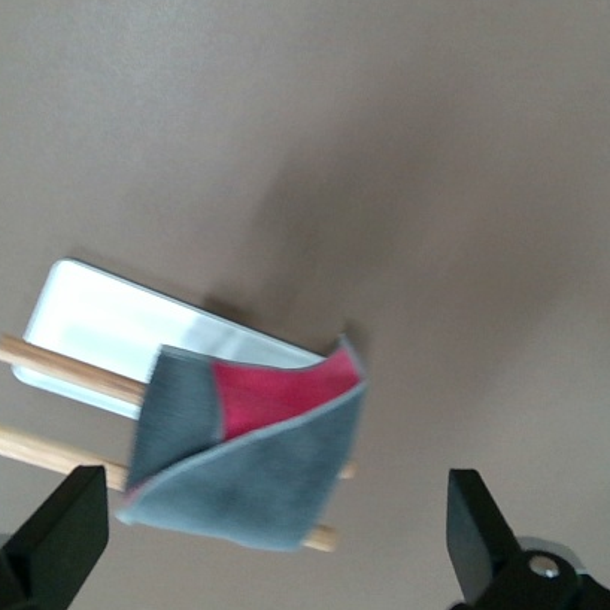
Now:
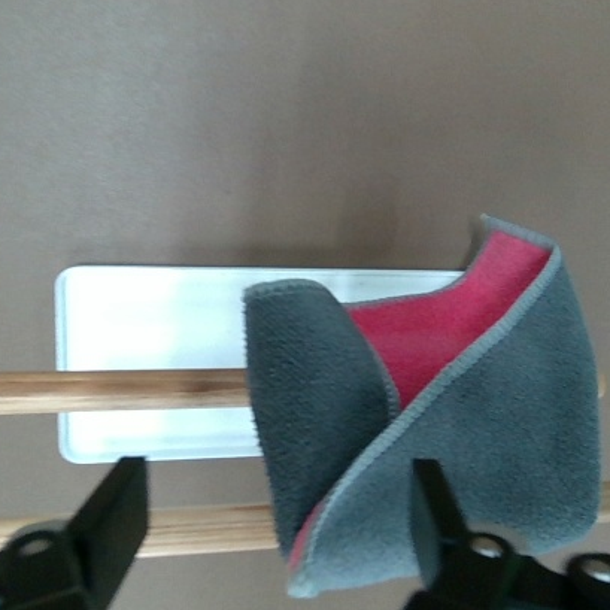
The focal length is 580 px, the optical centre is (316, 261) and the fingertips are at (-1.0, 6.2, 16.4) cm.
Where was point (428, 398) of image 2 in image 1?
[237, 445]
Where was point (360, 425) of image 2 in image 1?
[193, 444]
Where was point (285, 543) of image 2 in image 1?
[127, 492]
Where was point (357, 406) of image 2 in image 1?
[195, 434]
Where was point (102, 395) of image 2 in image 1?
[58, 371]
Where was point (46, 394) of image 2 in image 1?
[28, 359]
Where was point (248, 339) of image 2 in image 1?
[152, 374]
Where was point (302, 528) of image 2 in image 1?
[139, 488]
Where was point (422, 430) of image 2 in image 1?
[226, 460]
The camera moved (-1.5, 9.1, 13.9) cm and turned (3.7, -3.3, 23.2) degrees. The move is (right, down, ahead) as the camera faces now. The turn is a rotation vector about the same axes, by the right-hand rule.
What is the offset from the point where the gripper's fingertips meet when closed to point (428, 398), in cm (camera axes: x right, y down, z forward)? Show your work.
Same point in image 1: (237, 445)
Lens distortion: small
Corrected for the turn = (237, 445) rotated by (-3.7, 3.3, -23.2) degrees = (356, 496)
Parallax in y = 496 - 398 = 98 px
Pixels from centre = 496 - 261 = 235 px
Depth = (focal length * move down - pixels from centre * move ahead) / parallax = (580 * 9.1 - 235 * 13.9) / 98 = (5278 - 3266.5) / 98 = 2011.5 / 98 = 20.5 cm
Right of the camera = (x - centre x) * depth / focal length = (428 - 316) * 20.5 / 580 = 4.0 cm
Down from the camera = (y - centre y) * depth / focal length = (398 - 261) * 20.5 / 580 = 4.8 cm
From the fingertips = (right, down, depth) - fingertips = (4.0, 4.8, 20.5) - (-1.0, 6.2, 16.4) = (5.0, -1.4, 4.1) cm
If I closed now, would that point be between the fingertips? no
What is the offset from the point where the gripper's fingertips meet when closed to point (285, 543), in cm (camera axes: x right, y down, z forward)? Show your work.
Same point in image 1: (127, 492)
Lens distortion: too large to triangulate
Depth by eye ~ 18.5 cm
Right of the camera = (x - centre x) * depth / focal length = (285 - 316) * 18.5 / 580 = -1.0 cm
Down from the camera = (y - centre y) * depth / focal length = (543 - 261) * 18.5 / 580 = 9.0 cm
From the fingertips = (right, down, depth) - fingertips = (-1.0, 9.0, 18.5) - (-1.0, 6.2, 16.4) = (0.0, 2.8, 2.1) cm
If I closed now, would that point be between the fingertips? no
